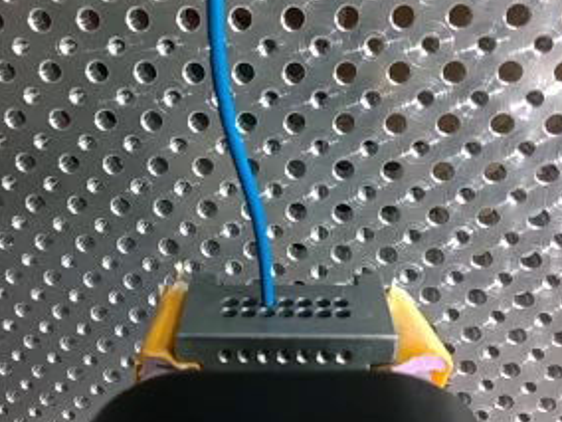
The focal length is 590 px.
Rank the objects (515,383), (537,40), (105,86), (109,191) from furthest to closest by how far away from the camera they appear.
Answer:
1. (515,383)
2. (109,191)
3. (105,86)
4. (537,40)

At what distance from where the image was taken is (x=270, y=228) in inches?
10.47

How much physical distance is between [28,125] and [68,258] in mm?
68

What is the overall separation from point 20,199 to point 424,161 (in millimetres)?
181

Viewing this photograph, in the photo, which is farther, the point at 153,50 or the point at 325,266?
the point at 325,266

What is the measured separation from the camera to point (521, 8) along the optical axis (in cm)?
21.6

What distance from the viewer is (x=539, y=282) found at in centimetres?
26.2

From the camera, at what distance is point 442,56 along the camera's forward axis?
0.736 ft

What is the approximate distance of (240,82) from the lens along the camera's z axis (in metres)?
0.238

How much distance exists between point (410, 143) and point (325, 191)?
41 millimetres

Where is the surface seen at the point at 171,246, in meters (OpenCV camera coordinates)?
(-0.052, 0.017, 0.280)

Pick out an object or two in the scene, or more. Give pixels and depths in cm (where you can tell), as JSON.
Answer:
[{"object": "perforated table", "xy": [497, 167], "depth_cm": 24.6}, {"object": "blue cable", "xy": [238, 147]}, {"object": "connector", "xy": [285, 312]}]

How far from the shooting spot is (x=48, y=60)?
243 millimetres

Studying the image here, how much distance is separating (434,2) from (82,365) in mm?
245

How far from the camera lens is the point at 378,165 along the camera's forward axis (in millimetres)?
246

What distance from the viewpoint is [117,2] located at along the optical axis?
0.754ft

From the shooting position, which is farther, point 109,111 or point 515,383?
point 515,383

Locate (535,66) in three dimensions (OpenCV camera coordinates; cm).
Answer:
(9.4, -5.3, 22.3)
